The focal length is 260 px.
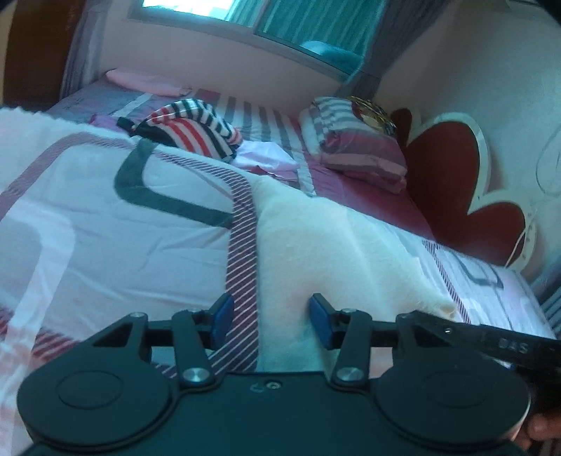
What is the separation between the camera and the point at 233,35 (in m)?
1.227

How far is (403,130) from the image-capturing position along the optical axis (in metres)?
1.455

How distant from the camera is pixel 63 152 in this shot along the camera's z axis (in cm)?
20.1

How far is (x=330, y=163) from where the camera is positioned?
1157 mm

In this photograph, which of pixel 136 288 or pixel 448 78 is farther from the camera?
pixel 448 78

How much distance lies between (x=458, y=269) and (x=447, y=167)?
3.306 ft

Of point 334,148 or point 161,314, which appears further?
point 334,148

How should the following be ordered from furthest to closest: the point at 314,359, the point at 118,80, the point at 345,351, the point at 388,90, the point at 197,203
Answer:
1. the point at 388,90
2. the point at 118,80
3. the point at 197,203
4. the point at 314,359
5. the point at 345,351

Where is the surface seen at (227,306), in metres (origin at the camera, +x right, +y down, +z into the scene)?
(-0.024, 0.034, 0.130)

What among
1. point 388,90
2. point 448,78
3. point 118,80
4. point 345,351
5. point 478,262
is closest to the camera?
point 345,351

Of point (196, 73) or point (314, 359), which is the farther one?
point (196, 73)

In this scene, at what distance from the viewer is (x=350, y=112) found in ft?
4.002

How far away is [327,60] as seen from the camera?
146.6 centimetres

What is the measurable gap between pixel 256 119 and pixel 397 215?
87.9 cm

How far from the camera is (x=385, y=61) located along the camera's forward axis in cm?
132.9

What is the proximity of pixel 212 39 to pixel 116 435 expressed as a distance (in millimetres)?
1754

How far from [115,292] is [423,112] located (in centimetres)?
186.7

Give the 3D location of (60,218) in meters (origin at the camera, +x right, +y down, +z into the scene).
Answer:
(-0.162, -0.016, 0.148)

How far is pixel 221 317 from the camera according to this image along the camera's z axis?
11.6 cm

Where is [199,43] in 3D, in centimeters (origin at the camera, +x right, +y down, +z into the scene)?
(-45.3, -118.8, 121.6)

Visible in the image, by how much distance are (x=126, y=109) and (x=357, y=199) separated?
1063mm

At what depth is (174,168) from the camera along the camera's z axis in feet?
0.836

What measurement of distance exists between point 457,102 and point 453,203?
0.691 meters
